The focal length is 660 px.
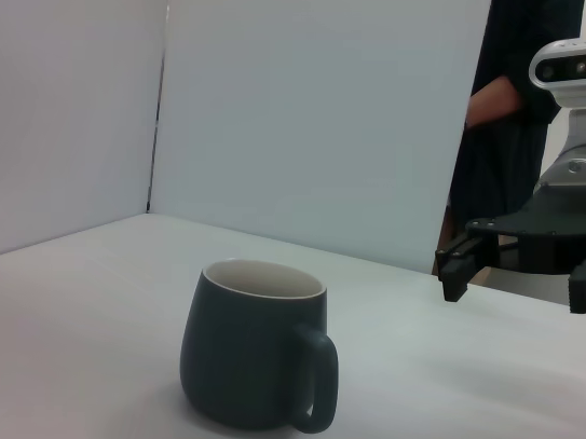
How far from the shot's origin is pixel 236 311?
38.6cm

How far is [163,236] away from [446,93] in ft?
1.238

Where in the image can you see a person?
[508, 100]

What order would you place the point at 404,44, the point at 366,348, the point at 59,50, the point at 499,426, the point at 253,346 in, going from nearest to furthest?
the point at 253,346
the point at 499,426
the point at 366,348
the point at 59,50
the point at 404,44

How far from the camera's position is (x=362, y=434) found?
416mm

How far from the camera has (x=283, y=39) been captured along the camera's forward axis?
0.810 metres

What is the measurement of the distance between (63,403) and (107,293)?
197 mm

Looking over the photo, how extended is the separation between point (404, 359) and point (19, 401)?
29.5 cm

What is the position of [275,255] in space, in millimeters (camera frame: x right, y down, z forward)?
(-21, 43, 797)

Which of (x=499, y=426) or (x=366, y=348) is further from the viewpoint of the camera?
(x=366, y=348)

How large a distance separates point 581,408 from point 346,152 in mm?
413

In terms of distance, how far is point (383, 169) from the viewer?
0.804 meters

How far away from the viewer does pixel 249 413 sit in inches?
15.44

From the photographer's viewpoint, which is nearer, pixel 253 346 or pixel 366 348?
pixel 253 346

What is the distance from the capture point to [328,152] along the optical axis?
2.690ft

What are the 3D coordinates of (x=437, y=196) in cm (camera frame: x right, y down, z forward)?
(17.3, -2.7, 79.3)

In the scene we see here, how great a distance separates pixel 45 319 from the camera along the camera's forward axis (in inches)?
20.35

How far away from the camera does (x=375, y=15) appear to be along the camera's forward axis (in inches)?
30.51
